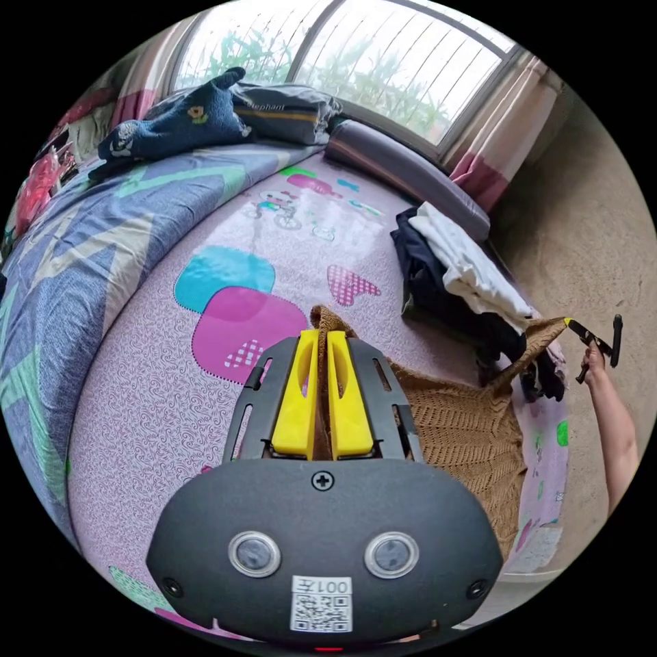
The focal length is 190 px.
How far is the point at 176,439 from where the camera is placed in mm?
145

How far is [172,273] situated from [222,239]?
4.07 inches

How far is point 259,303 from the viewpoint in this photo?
0.829 ft

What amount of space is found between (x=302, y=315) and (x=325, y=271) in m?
0.104

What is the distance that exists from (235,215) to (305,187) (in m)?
0.268

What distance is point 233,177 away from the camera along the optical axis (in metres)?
0.298

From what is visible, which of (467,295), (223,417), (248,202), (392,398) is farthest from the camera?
(248,202)

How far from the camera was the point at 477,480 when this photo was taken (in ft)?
0.748

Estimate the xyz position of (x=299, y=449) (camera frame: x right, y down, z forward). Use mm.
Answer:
(-11, 41, 61)

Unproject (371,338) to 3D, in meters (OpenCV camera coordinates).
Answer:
(0.062, 0.007, 0.293)

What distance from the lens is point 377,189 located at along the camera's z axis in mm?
694

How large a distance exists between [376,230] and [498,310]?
0.356 m

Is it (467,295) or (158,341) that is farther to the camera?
(467,295)

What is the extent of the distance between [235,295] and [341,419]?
236mm

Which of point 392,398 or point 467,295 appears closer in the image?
point 392,398

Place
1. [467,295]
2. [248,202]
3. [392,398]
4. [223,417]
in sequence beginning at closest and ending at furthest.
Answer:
[392,398] → [223,417] → [467,295] → [248,202]

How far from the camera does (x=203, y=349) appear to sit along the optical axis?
0.199 metres

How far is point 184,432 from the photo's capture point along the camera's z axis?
0.499ft

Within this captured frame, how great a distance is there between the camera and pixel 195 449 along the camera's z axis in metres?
0.149

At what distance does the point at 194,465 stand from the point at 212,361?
0.119 metres

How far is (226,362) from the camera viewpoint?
204 millimetres

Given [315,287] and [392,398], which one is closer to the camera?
[392,398]

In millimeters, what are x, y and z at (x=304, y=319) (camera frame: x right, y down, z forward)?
(-37, -20, 267)
